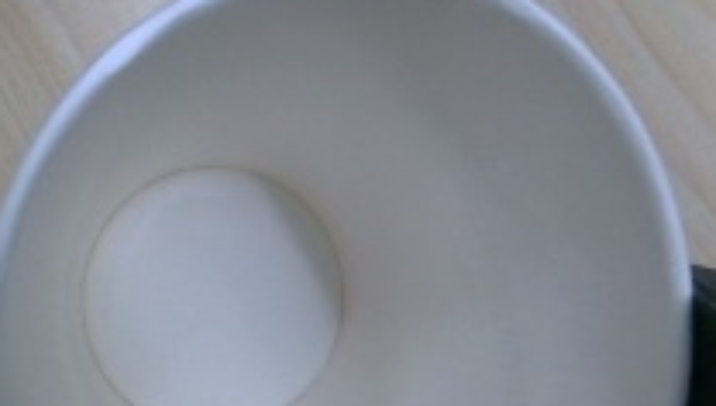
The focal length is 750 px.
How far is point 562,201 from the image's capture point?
0.096 metres

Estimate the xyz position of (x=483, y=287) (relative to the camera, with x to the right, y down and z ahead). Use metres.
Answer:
(0.018, 0.013, 0.112)

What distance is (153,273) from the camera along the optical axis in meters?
0.156

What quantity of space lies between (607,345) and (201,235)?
0.299 ft

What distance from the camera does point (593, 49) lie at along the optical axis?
0.197m

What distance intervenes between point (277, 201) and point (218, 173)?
0.014 metres

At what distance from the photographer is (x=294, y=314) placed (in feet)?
0.527

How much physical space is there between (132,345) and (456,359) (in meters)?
0.074

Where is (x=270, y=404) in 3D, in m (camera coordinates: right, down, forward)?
(-0.019, 0.043, 0.157)

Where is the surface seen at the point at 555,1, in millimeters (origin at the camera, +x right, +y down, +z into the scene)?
(48, -50, 196)

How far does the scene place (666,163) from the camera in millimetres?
196

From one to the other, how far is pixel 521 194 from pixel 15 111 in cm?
11.7

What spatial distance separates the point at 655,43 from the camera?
0.201m

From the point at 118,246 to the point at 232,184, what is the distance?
2.8 centimetres

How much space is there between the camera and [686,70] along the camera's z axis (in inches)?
7.92

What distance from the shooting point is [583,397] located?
0.095m

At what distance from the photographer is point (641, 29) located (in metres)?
0.200

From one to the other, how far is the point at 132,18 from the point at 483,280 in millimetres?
107
